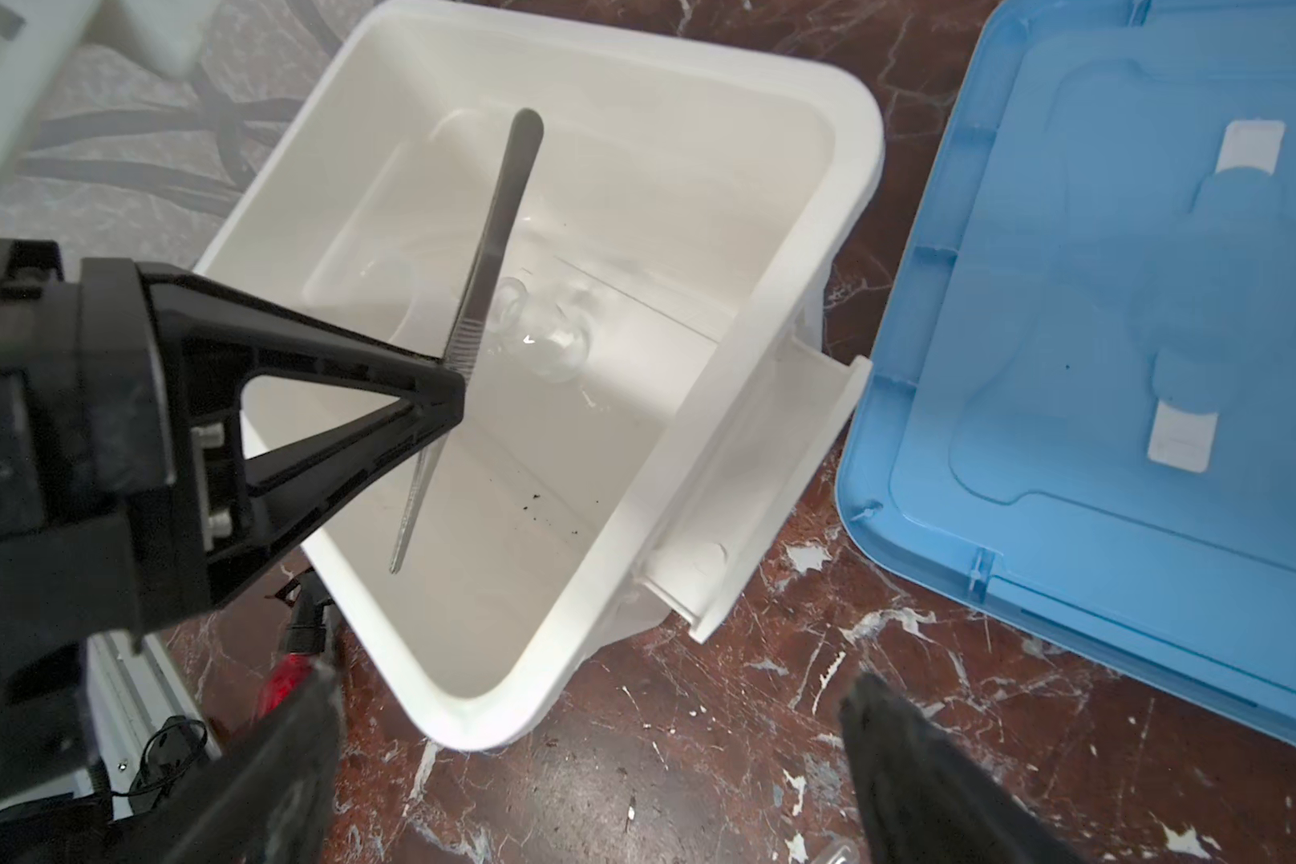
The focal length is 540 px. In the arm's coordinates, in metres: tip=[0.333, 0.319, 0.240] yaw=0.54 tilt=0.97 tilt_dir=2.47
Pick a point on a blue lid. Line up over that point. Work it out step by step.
Blue lid: at (1110, 464)
Going straight down, the gripper lands at: (782, 659)
Gap right in the image: about 0.153 m
Gap up in the image: about 0.076 m
Image right, in the arm's axes = (cos(yaw), sin(yaw)) = (cos(0.54), sin(0.54)) = (0.858, 0.514)
Image up, in the arm's axes = (-sin(yaw), cos(yaw)) = (-0.514, 0.858)
Move = gap right * image right + gap up * image up = 0.153 * (0.858, 0.514) + 0.076 * (-0.514, 0.858) = (0.092, 0.144) m
Goal = tip + move = (0.333, 0.319) + (0.092, 0.144) = (0.425, 0.463) m
Distance to move = sqrt(0.092^2 + 0.144^2) = 0.171 m
Lined up before moving (within 0.02 m)? 0.171 >= 0.02, so no
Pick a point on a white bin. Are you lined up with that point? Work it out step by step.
White bin: at (644, 525)
Going straight down, the gripper lands at: (782, 659)
Gap right in the image: about -0.007 m
Gap up in the image: about 0.037 m
Image right, in the arm's axes = (cos(yaw), sin(yaw)) = (cos(0.54), sin(0.54)) = (0.858, 0.514)
Image up, in the arm's axes = (-sin(yaw), cos(yaw)) = (-0.514, 0.858)
Move = gap right * image right + gap up * image up = -0.007 * (0.858, 0.514) + 0.037 * (-0.514, 0.858) = (-0.025, 0.028) m
Goal = tip + move = (0.333, 0.319) + (-0.025, 0.028) = (0.308, 0.347) m
Distance to move = sqrt((-0.025)^2 + 0.028^2) = 0.038 m
Lined up (within 0.02 m)? 0.038 >= 0.02, so no
